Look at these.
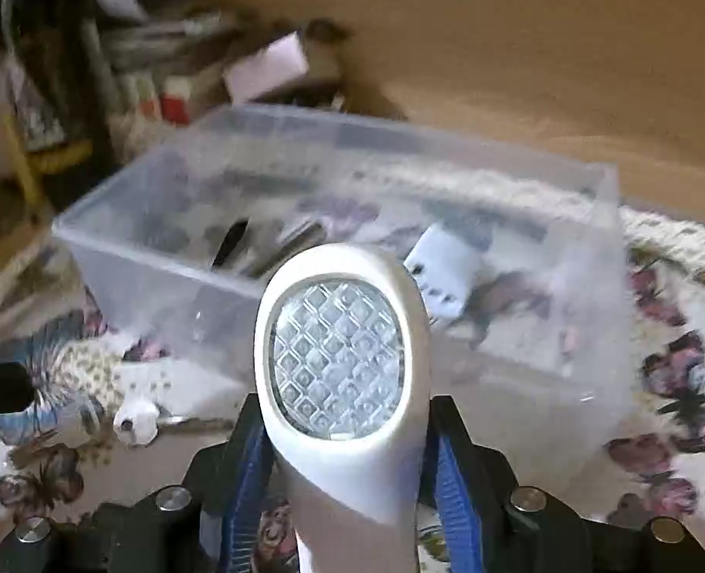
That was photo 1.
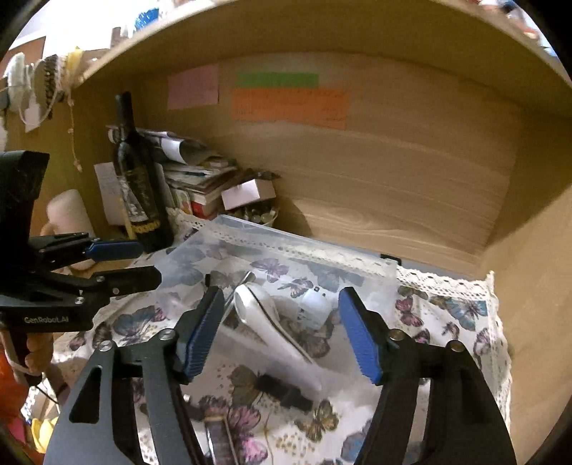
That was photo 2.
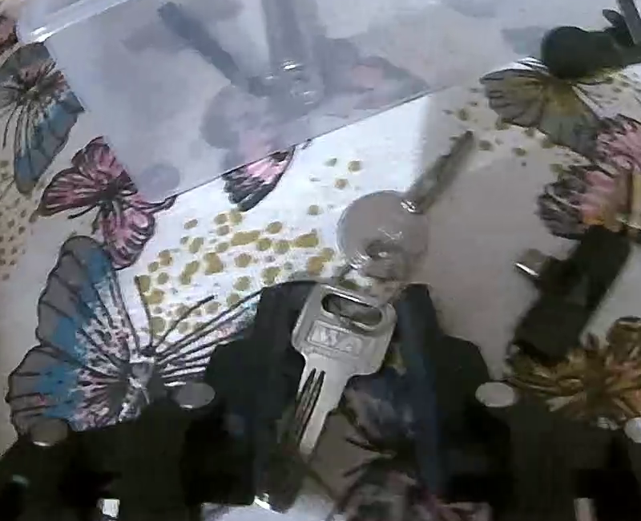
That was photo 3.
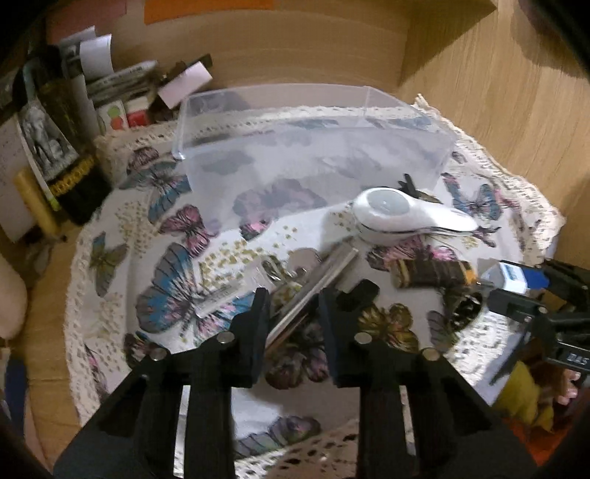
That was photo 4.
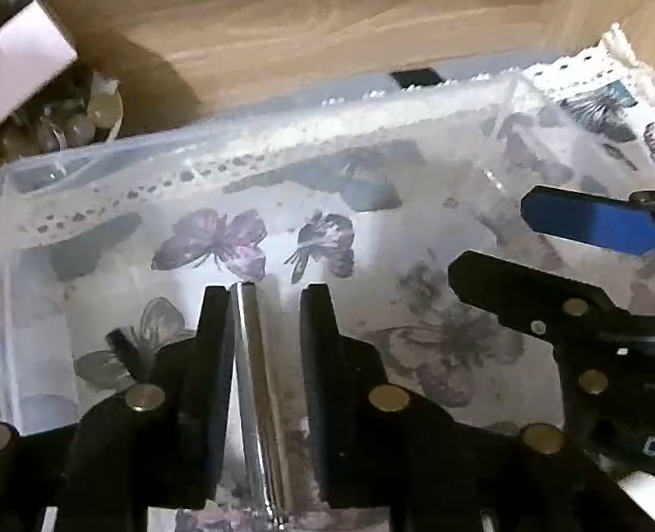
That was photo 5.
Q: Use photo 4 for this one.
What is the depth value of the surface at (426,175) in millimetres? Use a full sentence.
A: The range from the camera to the surface at (426,175) is 211 mm.
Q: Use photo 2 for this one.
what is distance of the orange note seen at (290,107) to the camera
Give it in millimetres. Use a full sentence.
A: The camera sees the orange note seen at (290,107) at a depth of 317 mm.
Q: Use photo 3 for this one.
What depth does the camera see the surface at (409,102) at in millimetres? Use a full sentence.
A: The range from the camera to the surface at (409,102) is 158 mm.
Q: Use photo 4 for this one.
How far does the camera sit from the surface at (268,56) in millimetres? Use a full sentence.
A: Looking through the camera, the surface at (268,56) is about 290 mm away.
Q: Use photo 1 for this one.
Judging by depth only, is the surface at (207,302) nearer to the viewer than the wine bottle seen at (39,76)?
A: yes
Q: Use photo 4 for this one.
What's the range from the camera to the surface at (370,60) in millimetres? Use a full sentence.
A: Measured from the camera, the surface at (370,60) is 350 mm away.
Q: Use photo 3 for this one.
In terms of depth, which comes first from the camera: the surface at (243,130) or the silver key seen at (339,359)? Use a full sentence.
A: In the depth comparison of the surface at (243,130) and the silver key seen at (339,359), the closer one is the silver key seen at (339,359).
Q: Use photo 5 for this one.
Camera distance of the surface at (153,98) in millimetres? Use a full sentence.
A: The image puts the surface at (153,98) at a depth of 303 mm.
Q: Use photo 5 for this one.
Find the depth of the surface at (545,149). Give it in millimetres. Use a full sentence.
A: Measured from the camera, the surface at (545,149) is 324 mm away.
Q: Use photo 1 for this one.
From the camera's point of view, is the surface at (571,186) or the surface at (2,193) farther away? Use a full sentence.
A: Of the surface at (2,193) and the surface at (571,186), the camera is farther from the surface at (2,193).
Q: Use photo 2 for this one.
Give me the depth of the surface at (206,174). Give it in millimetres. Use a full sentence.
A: Relative to the camera, the surface at (206,174) sits at a depth of 331 mm.
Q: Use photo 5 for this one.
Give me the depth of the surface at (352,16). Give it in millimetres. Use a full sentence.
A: Measured from the camera, the surface at (352,16) is 329 mm away.
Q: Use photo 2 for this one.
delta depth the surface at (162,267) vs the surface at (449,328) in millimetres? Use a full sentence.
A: Relative to the camera, the surface at (162,267) is deeper than the surface at (449,328) by 93 mm.
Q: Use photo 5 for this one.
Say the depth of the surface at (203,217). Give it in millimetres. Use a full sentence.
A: The estimated depth of the surface at (203,217) from the camera is 249 mm.
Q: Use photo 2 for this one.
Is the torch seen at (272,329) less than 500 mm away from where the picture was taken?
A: yes
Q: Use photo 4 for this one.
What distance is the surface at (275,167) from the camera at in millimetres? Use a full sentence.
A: Judging by eye, the surface at (275,167) is 140 mm from the camera.
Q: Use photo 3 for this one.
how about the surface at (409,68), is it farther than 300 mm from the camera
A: no
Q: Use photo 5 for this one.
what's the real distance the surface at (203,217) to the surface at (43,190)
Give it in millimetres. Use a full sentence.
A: The distance separating the surface at (203,217) and the surface at (43,190) is roughly 91 mm.
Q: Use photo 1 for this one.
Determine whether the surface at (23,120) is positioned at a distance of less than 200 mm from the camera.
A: no
